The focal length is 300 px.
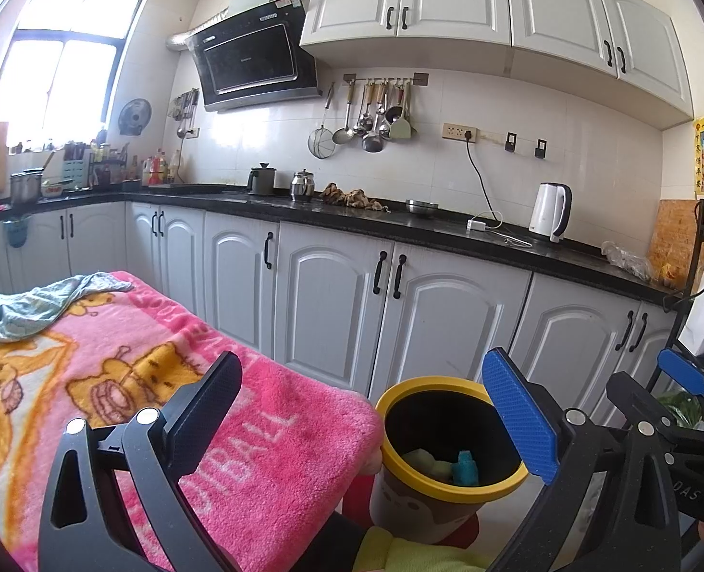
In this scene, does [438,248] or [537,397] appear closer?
[537,397]

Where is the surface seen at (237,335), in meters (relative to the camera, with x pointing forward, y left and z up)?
(1.172, 0.484, -0.209)

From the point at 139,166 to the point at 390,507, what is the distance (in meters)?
2.510

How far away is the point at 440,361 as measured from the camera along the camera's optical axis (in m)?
0.845

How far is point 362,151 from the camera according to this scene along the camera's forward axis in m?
1.325

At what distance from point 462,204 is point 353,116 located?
68.0cm

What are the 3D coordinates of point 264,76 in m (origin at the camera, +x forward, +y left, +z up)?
(1.271, 0.488, 1.139)

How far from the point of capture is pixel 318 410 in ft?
1.128

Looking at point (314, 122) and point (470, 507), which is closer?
point (470, 507)

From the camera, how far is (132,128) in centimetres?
154.6

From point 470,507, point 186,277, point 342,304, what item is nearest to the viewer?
point 470,507

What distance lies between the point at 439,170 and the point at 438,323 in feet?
2.455

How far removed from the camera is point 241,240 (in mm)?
1029

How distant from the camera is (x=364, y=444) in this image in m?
0.301

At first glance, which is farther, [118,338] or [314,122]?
[314,122]

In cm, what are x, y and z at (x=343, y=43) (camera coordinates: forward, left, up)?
(95.1, 4.4, 103.1)

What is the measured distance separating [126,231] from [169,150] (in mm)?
861

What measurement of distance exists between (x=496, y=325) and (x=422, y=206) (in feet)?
1.940

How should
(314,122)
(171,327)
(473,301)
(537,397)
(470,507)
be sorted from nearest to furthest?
(537,397)
(470,507)
(171,327)
(473,301)
(314,122)

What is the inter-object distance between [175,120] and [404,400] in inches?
97.62

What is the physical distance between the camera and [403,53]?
0.984 meters

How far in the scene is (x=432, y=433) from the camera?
0.525 meters

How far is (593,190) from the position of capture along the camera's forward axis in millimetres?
938
